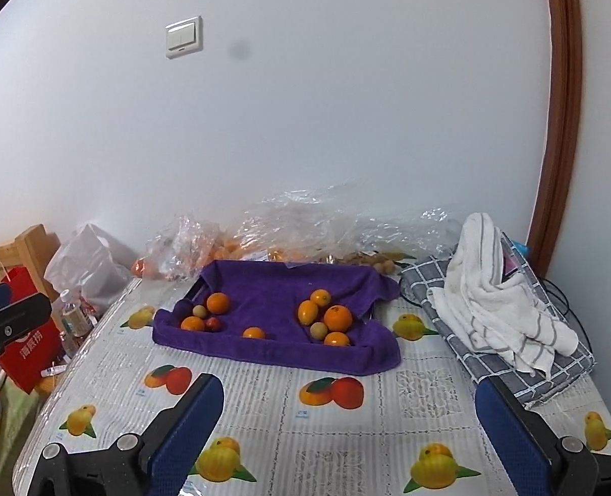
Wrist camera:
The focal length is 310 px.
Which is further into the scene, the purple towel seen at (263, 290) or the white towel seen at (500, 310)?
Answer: The purple towel.
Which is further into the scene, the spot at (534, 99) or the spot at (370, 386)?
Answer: The spot at (534, 99).
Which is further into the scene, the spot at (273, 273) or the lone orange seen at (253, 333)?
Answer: The spot at (273, 273).
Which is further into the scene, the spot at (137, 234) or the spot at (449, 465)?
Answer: The spot at (137, 234).
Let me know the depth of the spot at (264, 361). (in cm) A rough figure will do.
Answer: 42 cm.
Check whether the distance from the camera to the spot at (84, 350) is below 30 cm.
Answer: Nope.
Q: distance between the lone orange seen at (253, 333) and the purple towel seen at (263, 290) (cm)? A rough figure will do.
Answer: 14 cm.
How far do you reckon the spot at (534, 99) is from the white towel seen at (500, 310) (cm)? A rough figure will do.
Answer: 48 cm.
